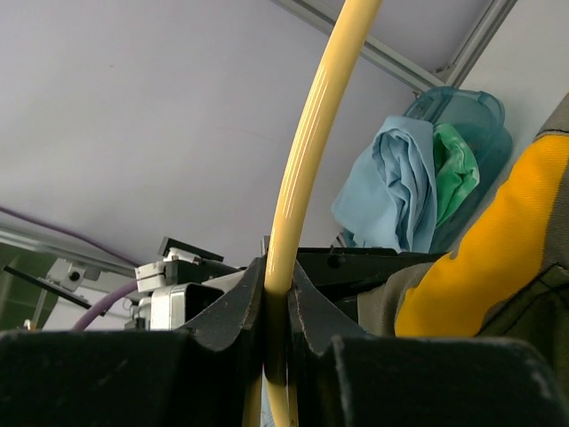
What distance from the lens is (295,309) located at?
9.4 cm

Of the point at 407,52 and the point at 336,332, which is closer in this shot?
the point at 336,332

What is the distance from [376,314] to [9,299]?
4.471 m

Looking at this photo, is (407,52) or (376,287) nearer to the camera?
(376,287)

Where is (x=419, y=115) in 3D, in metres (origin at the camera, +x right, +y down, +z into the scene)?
(0.276, -0.207, 0.708)

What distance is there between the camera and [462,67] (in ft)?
2.387

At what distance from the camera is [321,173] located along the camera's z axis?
84.6 centimetres

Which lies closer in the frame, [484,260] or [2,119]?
[484,260]

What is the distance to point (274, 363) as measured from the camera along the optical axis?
0.358 ft

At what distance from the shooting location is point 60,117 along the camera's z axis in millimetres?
689

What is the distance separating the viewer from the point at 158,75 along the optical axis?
684 mm

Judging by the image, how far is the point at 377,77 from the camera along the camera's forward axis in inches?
29.69

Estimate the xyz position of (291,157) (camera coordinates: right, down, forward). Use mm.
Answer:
(2, -16, 96)

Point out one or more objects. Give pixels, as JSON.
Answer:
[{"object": "hanger", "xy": [308, 160]}]

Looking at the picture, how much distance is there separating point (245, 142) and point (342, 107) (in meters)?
0.230

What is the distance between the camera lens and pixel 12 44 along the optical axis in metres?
0.621

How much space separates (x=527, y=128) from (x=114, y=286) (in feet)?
3.094

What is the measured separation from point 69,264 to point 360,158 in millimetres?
709
